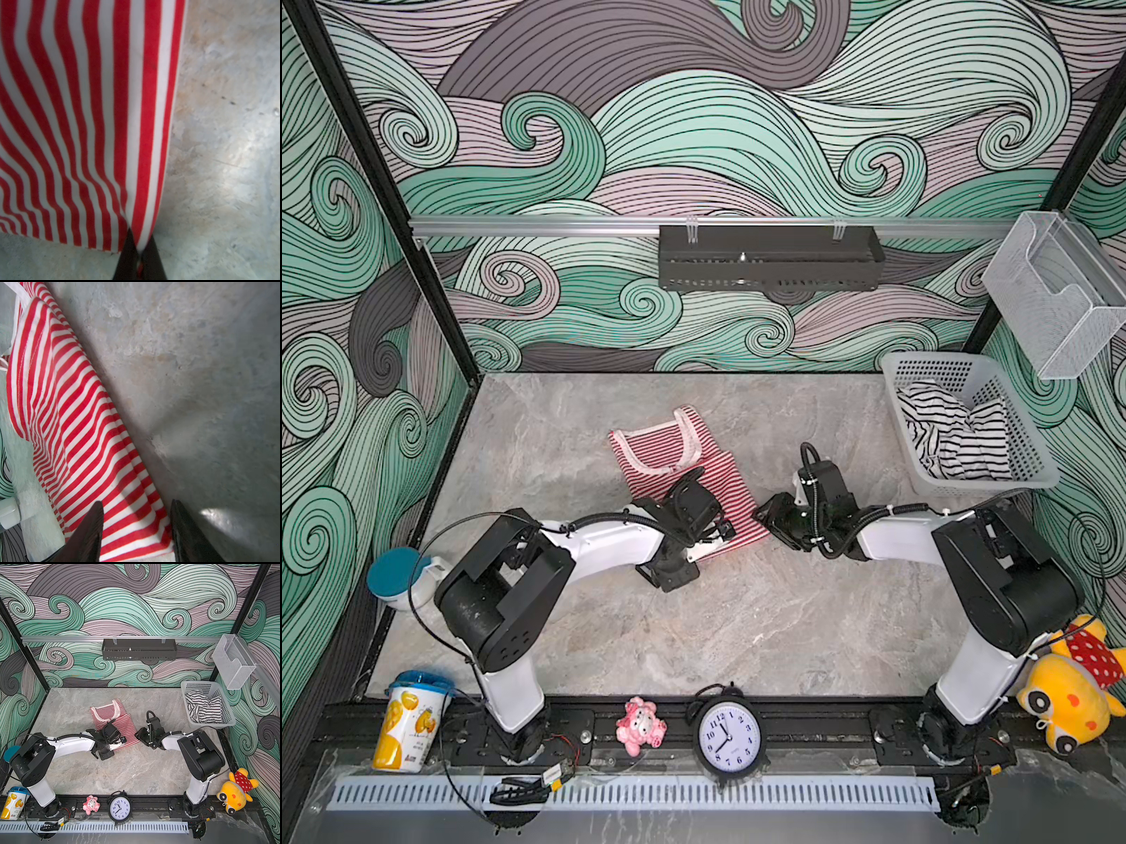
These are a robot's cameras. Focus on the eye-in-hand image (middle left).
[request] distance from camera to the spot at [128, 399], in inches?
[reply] 4.3 in
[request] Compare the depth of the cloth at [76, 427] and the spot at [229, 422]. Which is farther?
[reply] the cloth at [76, 427]
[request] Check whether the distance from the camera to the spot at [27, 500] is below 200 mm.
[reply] no
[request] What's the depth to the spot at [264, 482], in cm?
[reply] 6.6 cm
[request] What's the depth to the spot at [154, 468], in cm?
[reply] 10.4 cm
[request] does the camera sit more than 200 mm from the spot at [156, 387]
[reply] no
